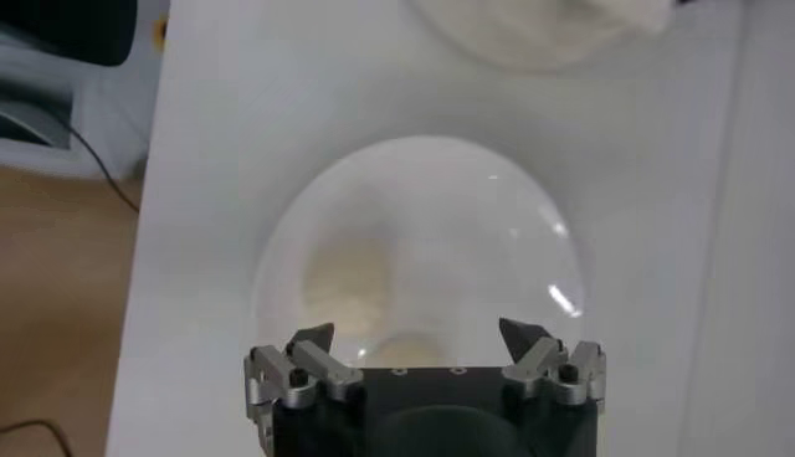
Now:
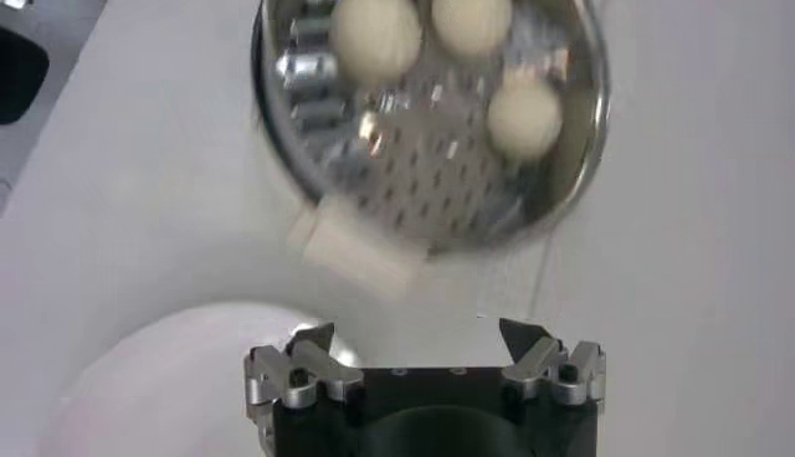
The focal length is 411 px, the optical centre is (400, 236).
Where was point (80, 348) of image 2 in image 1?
[263, 210]
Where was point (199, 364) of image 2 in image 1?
[380, 216]
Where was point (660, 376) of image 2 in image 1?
out of view
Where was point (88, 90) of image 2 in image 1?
out of view
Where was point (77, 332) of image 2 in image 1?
[257, 193]
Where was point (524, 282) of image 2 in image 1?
[719, 96]
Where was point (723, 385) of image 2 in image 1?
out of view
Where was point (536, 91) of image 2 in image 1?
out of view
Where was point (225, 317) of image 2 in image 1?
[400, 158]
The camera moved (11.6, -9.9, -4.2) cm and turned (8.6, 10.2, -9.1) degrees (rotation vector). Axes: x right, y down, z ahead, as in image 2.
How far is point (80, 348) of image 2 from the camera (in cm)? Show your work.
Same point in image 1: (263, 210)
Lens distortion: small
Corrected for the turn = (263, 210) rotated by (-8.6, -10.2, 9.1) degrees = (178, 243)
Disparity in y = 243 - 348 = -105 px
Pixels from centre = 243 - 236 = 7 px
Depth = (focal length * move down - pixels from centre * move ahead) / disparity = (411 * (-9.9) - 7 * (-4.2)) / (-105) = (-4068.9 - (-29.4)) / (-105) = -4039.5 / (-105) = 38.5 cm
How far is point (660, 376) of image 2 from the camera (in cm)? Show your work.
Same point in image 1: out of view, so can't triangulate
Estimated depth ~ 59.0 cm
